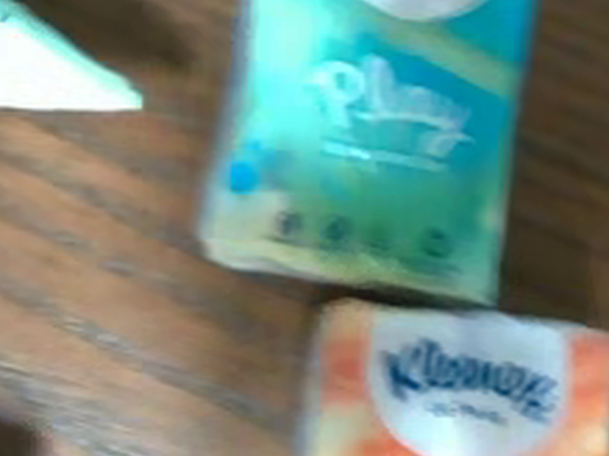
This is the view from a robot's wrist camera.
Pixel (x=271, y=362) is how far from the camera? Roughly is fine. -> Around 18 cm.
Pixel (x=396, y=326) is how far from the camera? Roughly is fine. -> Around 15 cm.
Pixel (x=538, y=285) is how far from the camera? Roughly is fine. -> Around 18 cm.
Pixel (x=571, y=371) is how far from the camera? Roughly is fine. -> Around 15 cm.
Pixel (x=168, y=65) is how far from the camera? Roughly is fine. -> Around 18 cm.
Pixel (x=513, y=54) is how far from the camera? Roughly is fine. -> Around 16 cm.
